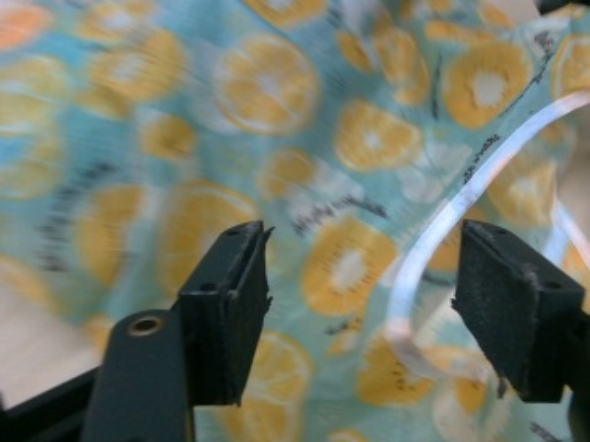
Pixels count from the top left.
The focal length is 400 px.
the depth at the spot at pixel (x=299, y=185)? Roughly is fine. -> The depth is 8 inches.
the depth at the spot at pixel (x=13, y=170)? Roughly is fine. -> The depth is 7 inches.
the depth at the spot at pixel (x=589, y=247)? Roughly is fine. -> The depth is 8 inches.
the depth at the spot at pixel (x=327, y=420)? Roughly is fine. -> The depth is 6 inches.
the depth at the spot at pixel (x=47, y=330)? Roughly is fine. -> The depth is 7 inches.
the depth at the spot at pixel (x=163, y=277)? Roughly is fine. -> The depth is 7 inches.
